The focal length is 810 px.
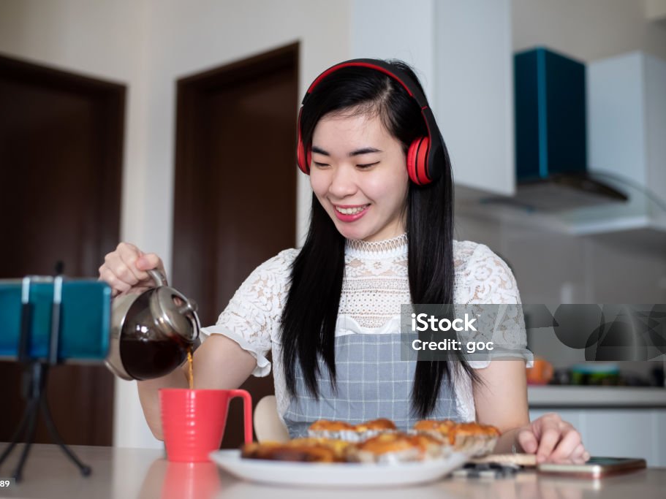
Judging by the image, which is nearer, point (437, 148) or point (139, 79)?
point (437, 148)

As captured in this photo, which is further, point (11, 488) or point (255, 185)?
point (255, 185)

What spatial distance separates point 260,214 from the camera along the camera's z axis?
3.26 metres

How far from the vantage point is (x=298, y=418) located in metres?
1.36

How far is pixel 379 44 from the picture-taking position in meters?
2.64

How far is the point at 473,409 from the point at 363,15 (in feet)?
5.59

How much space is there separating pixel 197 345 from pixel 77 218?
2.47m

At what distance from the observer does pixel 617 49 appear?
3.88 metres

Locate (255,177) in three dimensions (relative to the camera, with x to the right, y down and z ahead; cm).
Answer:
(-32, -29, 330)

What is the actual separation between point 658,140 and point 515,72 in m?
0.85

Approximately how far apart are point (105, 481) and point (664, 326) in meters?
3.38

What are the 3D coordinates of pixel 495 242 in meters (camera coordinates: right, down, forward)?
(0.65, -0.03, 3.26)

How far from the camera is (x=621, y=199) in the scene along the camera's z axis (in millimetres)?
3213

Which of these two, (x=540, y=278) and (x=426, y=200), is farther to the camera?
(x=540, y=278)

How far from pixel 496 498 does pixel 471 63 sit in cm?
220

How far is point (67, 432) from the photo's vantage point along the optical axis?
3.30 meters

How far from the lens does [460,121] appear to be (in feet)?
8.69

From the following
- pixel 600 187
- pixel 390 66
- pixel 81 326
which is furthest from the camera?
pixel 600 187

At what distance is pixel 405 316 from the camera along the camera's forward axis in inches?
55.9

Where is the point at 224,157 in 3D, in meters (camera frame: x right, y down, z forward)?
(-0.46, -0.39, 3.43)

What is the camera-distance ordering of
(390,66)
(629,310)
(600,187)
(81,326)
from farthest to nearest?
(629,310) → (600,187) → (390,66) → (81,326)

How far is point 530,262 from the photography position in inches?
135

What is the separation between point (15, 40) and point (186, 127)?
28.7 inches
